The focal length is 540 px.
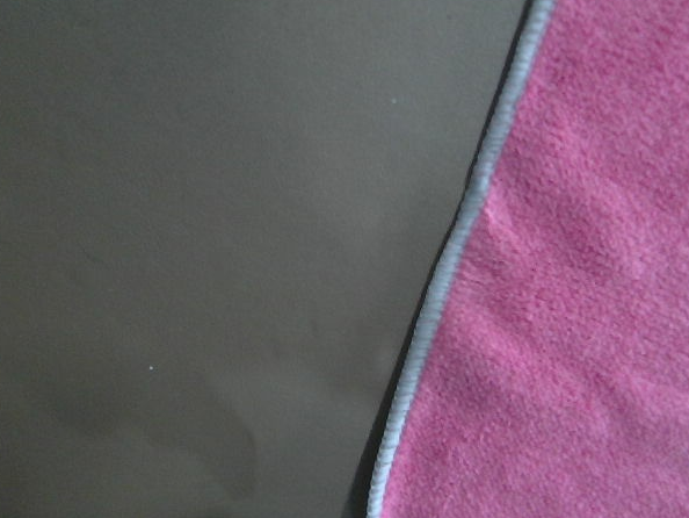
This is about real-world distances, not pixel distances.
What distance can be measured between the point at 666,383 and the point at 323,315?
113mm

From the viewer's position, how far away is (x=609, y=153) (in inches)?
6.34

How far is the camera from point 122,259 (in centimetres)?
16.1

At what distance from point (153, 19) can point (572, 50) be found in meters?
0.121

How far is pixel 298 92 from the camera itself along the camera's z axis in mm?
158

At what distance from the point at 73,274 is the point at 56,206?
0.067ft

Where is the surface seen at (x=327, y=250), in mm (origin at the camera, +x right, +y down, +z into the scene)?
(-5, -3, 164)

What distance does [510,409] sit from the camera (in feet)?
0.559

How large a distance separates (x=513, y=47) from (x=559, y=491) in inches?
5.59

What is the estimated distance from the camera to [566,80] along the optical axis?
0.159 meters

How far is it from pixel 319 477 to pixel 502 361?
0.227 feet

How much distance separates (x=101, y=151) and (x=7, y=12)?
0.147 ft

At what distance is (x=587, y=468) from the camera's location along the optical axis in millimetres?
175

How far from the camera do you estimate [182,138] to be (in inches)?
6.22

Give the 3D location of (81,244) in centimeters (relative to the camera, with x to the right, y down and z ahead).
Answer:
(-7.7, -0.4, 16.0)

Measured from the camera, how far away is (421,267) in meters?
0.166

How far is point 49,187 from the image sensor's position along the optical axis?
158mm

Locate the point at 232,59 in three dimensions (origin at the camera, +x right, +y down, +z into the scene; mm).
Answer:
(-32, -57, 156)
